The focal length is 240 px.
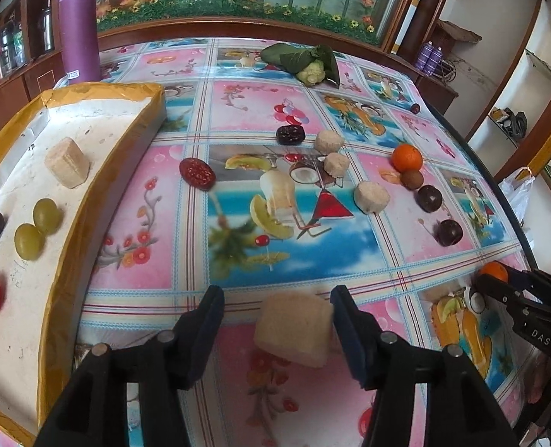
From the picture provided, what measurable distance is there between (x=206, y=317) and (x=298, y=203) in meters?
0.112

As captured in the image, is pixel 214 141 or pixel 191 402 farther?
pixel 214 141

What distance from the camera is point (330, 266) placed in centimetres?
15.1

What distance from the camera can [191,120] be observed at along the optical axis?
0.695ft

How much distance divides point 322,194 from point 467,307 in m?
0.169

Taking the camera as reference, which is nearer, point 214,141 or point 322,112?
point 214,141

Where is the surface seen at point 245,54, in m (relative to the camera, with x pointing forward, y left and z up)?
(0.344, 0.053, 0.302)

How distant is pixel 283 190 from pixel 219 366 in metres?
0.129

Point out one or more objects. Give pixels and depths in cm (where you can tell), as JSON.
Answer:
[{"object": "beige block", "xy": [67, 162]}, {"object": "dark date", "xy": [290, 134], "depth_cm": 20.1}, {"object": "red date", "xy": [197, 172], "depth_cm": 15.6}, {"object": "cauliflower", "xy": [311, 71], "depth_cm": 29.4}]

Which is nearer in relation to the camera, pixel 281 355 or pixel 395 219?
pixel 281 355

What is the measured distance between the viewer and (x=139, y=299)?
0.114 m

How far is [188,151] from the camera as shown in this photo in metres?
0.184

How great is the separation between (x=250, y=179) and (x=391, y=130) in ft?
0.782

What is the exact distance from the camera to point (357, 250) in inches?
6.38

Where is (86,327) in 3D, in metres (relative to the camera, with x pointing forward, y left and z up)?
(0.095, 0.109, -0.059)

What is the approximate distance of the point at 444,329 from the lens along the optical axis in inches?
5.36

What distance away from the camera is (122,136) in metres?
0.124

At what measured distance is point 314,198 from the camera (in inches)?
7.14
